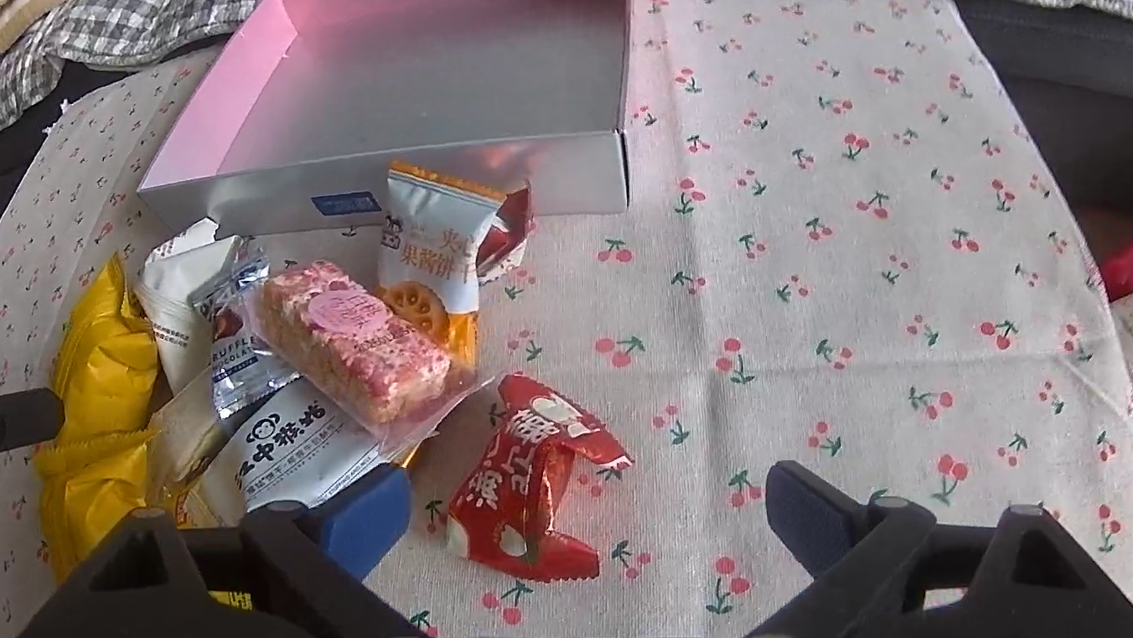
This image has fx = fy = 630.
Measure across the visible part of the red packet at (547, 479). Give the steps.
True size ≈ 6.0 cm
Opposite edges: (509, 575), (578, 406)
Apparent size = √((578 - 509)² + (575 - 406)²) = 183 px
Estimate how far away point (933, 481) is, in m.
0.190
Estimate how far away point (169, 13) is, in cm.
42.3
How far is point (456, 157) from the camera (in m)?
0.236
